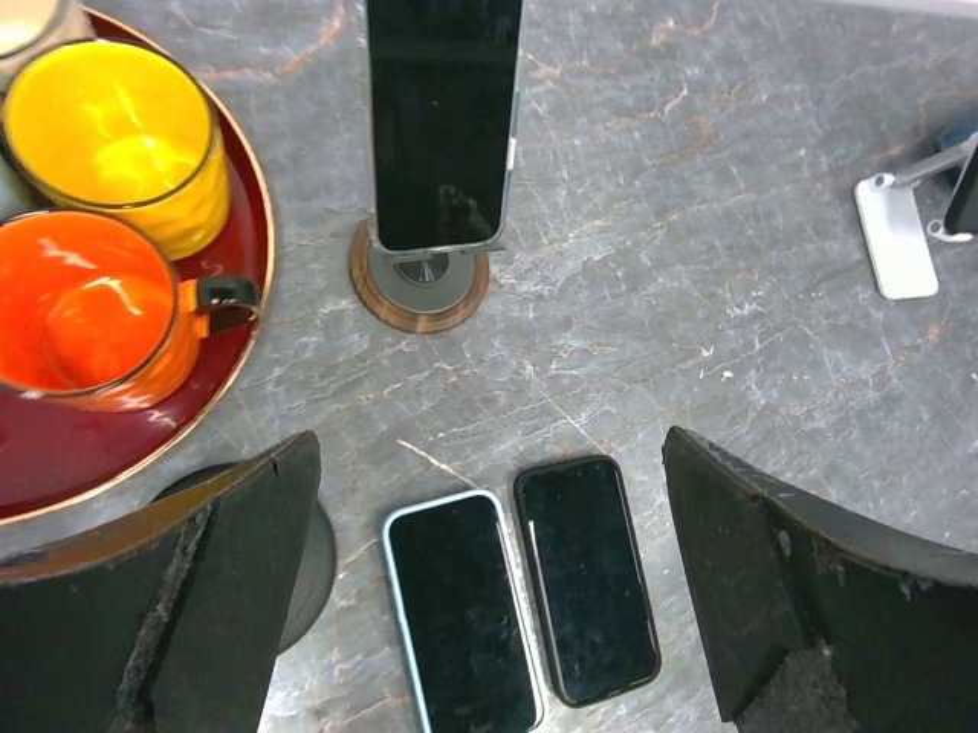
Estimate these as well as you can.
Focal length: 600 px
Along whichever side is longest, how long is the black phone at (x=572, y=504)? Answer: 5.9 inches
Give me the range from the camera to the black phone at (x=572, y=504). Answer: 15.5 inches
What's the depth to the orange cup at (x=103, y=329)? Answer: 13.0 inches
